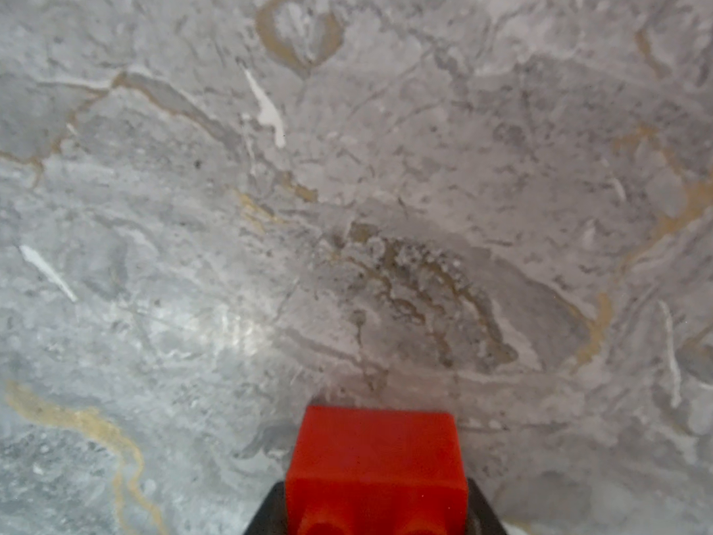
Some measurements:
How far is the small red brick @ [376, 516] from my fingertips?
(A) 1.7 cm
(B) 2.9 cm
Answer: A
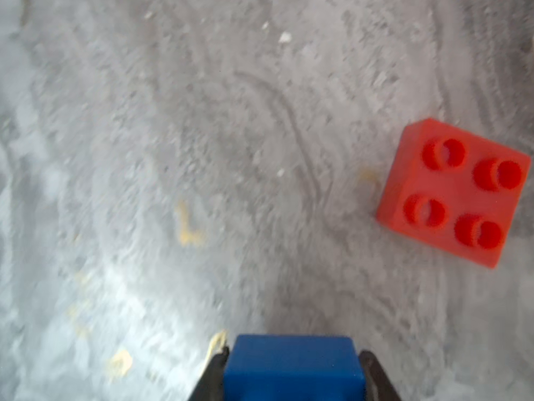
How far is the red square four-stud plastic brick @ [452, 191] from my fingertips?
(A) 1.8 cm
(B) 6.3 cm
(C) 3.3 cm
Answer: B
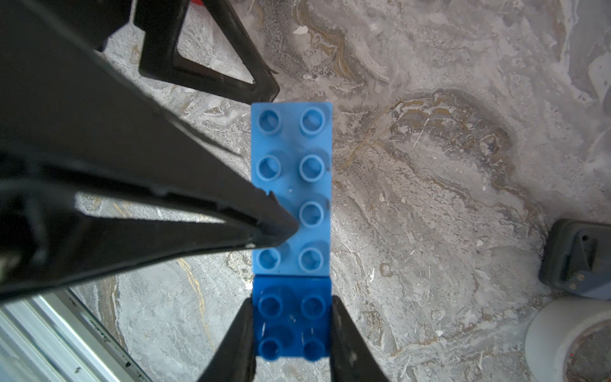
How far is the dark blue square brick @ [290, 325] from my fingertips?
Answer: 1.1 cm.
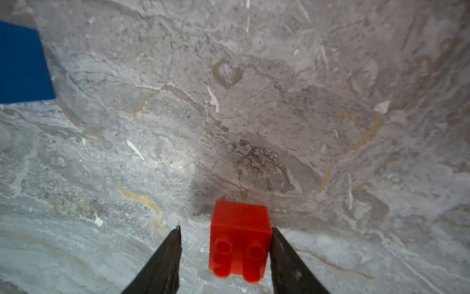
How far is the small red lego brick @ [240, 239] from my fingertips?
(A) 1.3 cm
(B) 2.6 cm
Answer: A
